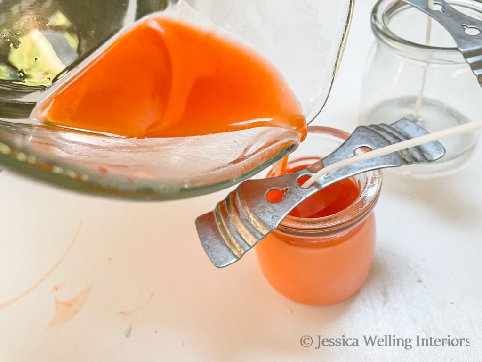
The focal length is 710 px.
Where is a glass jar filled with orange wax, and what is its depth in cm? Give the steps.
Position in the image: (323, 231)
Edge pixels: (309, 303), (342, 131)
Span in the image = √((342 − 309)² + (303 − 131)²) = 175 px
True span ≈ 7.9 cm
Depth = focal length × true span / span in the image = 710 × 7.9 / 175 = 32.1 cm
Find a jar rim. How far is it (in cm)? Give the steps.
Position in the image: (344, 214)
Edge pixels: (317, 232), (349, 135)
Span in the image = √((349 − 317)² + (232 − 135)²) = 102 px
True span ≈ 4.4 cm
Depth = focal length × true span / span in the image = 710 × 4.4 / 102 = 30.6 cm
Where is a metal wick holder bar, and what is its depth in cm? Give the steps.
Position in the image: (267, 215)
Edge pixels: (201, 240), (423, 129)
Span in the image = √((423 − 201)² + (240 − 129)²) = 248 px
True span ≈ 10.4 cm
Depth = focal length × true span / span in the image = 710 × 10.4 / 248 = 29.8 cm
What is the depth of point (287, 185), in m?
0.299
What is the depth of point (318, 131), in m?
0.338
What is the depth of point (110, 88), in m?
0.316
